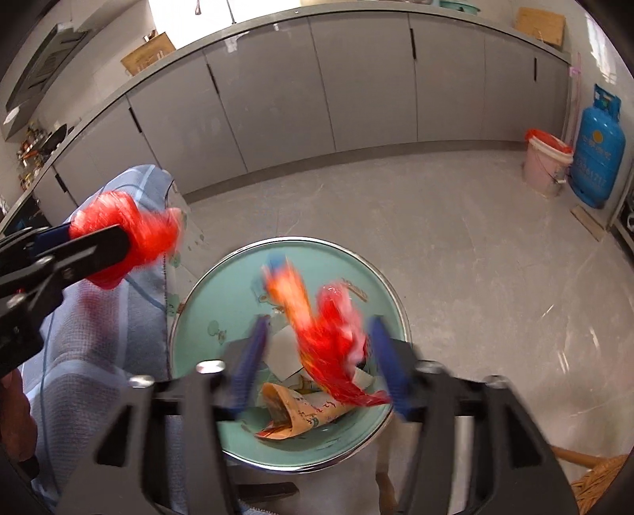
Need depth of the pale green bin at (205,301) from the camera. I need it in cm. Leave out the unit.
24.1
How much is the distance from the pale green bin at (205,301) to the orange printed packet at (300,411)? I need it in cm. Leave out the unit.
14.9
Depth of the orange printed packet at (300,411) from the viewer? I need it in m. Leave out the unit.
0.201
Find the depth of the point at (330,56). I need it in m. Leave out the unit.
0.699
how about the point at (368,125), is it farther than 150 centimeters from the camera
Nope.
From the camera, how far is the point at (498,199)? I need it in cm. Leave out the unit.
78.6
